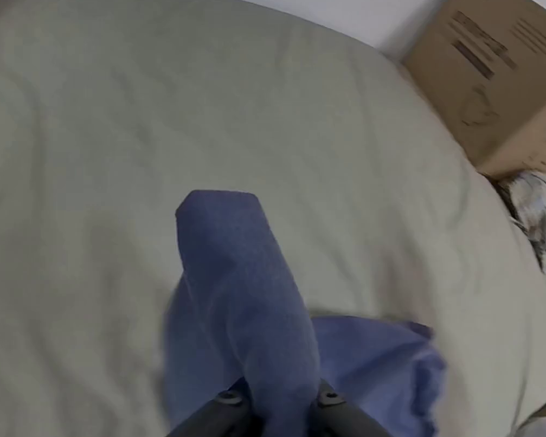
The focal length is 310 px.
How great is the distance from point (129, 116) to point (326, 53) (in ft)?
1.942

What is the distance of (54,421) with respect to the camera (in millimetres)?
166

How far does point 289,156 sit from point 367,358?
0.286 m

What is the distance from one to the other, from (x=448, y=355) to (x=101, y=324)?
41.1cm

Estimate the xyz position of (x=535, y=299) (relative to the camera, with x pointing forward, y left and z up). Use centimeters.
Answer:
(51.9, -60.6, -17.1)

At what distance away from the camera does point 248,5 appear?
80.8 cm

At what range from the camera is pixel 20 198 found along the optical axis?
10.04 inches

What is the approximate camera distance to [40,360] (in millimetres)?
188

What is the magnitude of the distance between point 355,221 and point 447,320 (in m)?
0.196

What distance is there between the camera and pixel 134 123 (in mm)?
367

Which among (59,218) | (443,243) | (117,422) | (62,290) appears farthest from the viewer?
(443,243)

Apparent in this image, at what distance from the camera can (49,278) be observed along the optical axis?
0.228m

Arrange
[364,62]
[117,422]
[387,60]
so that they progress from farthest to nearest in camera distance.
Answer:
[387,60] → [364,62] → [117,422]

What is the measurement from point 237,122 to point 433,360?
411 mm

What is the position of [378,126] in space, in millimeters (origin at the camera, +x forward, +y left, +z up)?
(603, -218, 196)

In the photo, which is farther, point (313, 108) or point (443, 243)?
point (313, 108)

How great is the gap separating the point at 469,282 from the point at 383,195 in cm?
21.0

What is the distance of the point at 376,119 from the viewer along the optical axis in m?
0.619

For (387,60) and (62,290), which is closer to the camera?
(62,290)

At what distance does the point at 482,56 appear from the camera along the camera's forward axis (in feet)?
2.317

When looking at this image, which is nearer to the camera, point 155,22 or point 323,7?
point 155,22

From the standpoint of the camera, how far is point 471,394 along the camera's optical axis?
1.043 ft

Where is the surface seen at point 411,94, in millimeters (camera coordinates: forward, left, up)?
(848, -422, 394)
